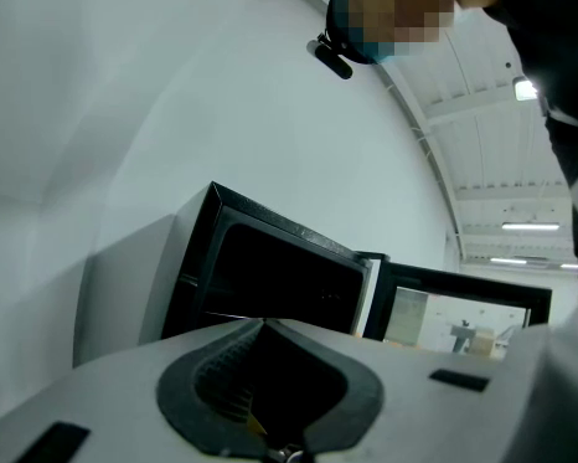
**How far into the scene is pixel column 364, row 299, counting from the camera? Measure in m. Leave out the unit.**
0.399

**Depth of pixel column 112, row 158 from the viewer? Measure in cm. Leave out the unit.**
31.8

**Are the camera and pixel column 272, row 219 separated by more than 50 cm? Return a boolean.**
False

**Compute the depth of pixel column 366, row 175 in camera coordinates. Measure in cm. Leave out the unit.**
109.3

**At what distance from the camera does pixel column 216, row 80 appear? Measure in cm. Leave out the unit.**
48.9

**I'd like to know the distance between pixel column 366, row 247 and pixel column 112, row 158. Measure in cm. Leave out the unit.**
118.4

